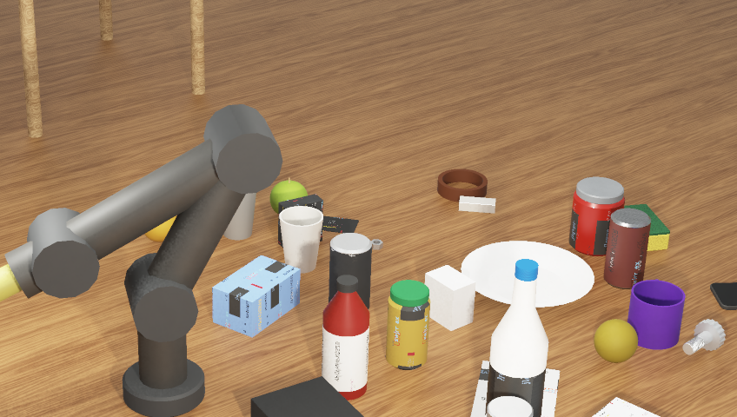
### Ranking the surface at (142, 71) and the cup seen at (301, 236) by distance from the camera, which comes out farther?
surface at (142, 71)

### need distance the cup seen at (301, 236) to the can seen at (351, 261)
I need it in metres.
0.16

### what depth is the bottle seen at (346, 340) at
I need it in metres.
2.15

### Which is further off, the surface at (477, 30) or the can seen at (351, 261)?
surface at (477, 30)

